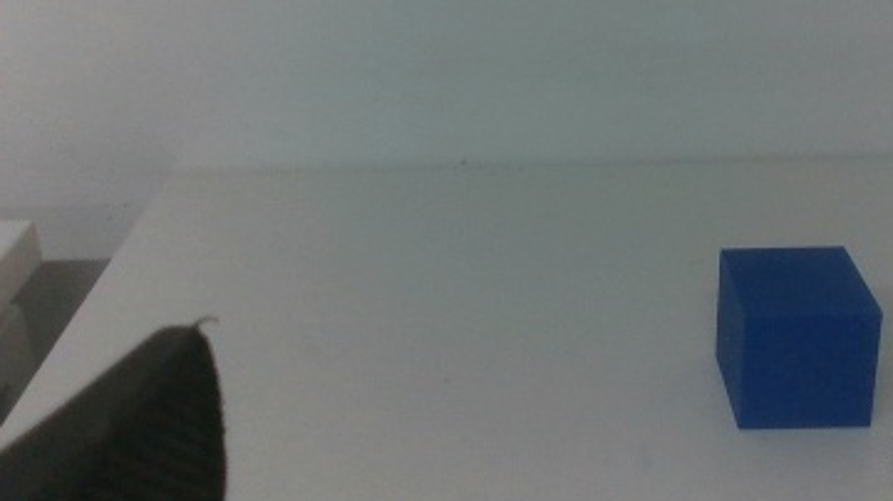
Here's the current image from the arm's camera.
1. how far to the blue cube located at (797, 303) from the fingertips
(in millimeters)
317 mm
